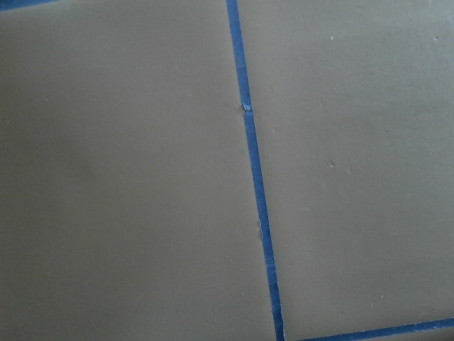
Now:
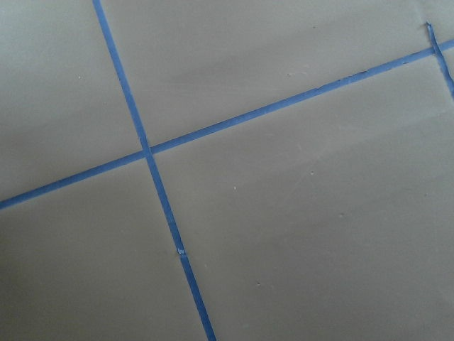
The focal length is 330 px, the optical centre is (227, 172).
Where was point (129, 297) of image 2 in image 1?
[173, 150]
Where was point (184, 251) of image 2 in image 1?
[250, 107]
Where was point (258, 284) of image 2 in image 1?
[332, 165]
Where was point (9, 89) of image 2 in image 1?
out of view
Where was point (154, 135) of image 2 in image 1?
out of view
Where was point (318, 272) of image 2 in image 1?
[407, 164]
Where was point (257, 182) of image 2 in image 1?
[362, 36]
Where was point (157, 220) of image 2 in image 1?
[223, 61]
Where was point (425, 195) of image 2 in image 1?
out of view
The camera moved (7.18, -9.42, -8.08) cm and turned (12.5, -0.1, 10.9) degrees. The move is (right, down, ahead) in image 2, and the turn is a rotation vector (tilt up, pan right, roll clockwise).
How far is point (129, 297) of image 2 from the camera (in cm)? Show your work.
Same point in image 1: (173, 150)
Lens distortion: small
Without the rotation = (173, 150) rotated by (-12.5, 0.1, -10.9) degrees = (177, 233)
Disparity in y = 233 - 297 = -64 px
Pixels from centre = 233 - 172 = 61 px
Depth = (focal length · move down - pixels from centre · move ahead) / disparity = (330 · (-9.42) - 61 · (-8.08)) / (-64) = (-3108.6 - (-492.88)) / (-64) = -2615.72 / (-64) = 40.9 cm
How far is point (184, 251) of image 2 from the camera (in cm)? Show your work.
Same point in image 1: (250, 107)
Lens distortion: small
Without the rotation = (250, 107) rotated by (-12.5, 0.1, -10.9) degrees = (244, 176)
Disparity in y = 176 - 251 = -75 px
Pixels from centre = 176 - 172 = 4 px
Depth = (focal length · move down - pixels from centre · move ahead) / disparity = (330 · (-9.42) - 4 · (-8.08)) / (-75) = (-3108.6 - (-32.32)) / (-75) = -3076.28 / (-75) = 41.0 cm
